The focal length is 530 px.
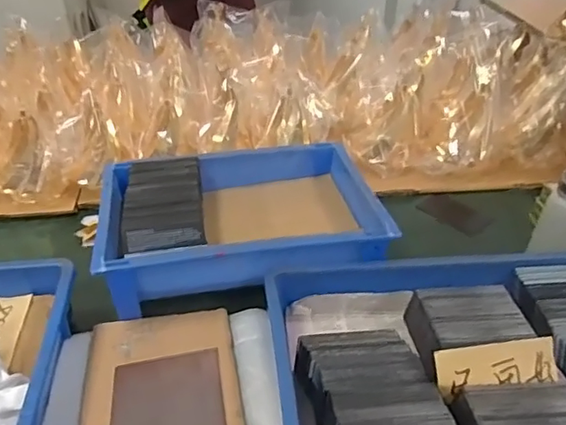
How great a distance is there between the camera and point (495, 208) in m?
0.72

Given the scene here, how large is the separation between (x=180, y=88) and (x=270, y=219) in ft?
0.85

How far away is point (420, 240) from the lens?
2.240ft

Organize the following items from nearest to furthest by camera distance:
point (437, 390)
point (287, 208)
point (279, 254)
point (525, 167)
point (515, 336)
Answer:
point (437, 390)
point (515, 336)
point (279, 254)
point (287, 208)
point (525, 167)

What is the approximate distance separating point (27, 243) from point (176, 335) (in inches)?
10.89

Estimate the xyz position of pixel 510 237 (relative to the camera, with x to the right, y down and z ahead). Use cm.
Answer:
(27.1, 3.1, 67.1)

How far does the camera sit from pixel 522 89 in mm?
860

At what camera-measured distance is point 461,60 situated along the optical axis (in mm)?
833

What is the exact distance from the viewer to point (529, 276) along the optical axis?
53.5 cm

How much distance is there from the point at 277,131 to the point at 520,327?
0.39 meters

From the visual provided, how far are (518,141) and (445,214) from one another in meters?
0.16

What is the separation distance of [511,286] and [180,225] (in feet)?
1.10

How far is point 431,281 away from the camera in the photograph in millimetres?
546

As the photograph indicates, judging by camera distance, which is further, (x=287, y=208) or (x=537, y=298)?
(x=287, y=208)

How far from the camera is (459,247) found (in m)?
0.68

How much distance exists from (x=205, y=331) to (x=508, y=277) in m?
0.30

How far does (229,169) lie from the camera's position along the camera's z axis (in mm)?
683

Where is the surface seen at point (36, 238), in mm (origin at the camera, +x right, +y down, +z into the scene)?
(-319, 33, 660)

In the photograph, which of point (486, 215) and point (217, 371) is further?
point (486, 215)

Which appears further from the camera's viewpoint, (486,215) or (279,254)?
(486,215)

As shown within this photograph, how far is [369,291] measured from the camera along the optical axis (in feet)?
1.77

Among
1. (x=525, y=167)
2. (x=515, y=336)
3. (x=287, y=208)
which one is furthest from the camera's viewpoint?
(x=525, y=167)

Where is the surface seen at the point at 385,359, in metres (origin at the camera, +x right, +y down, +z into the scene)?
(0.082, 0.120, 0.441)
